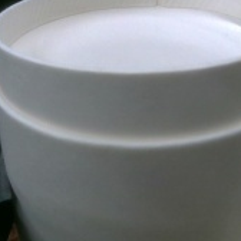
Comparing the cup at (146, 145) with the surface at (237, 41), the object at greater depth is the surface at (237, 41).
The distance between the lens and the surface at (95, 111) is 4.7cm.
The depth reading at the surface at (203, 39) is 7.3cm.
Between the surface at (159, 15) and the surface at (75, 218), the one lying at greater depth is the surface at (159, 15).
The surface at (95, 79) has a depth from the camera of 4.5cm.
